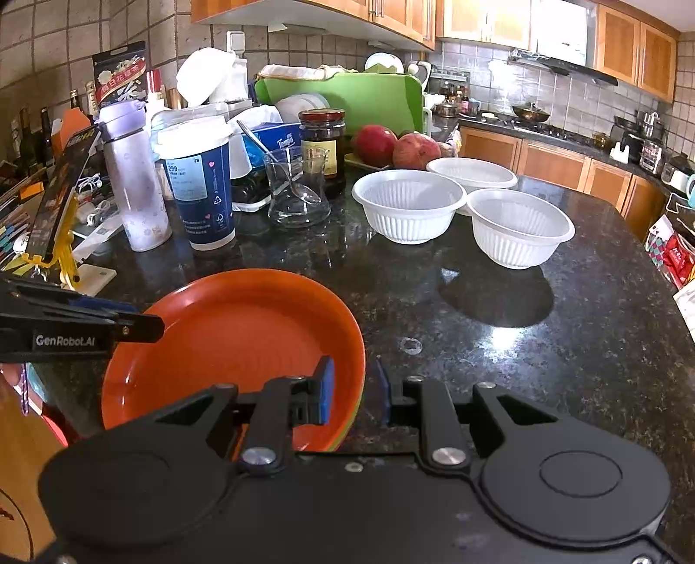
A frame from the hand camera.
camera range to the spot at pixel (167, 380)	0.176 m
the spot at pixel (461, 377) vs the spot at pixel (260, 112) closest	The spot at pixel (461, 377)
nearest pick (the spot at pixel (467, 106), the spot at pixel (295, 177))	The spot at pixel (295, 177)
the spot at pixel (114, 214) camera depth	0.403 m
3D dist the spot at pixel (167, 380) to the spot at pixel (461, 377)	0.199 m
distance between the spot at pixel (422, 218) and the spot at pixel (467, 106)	2.521 m
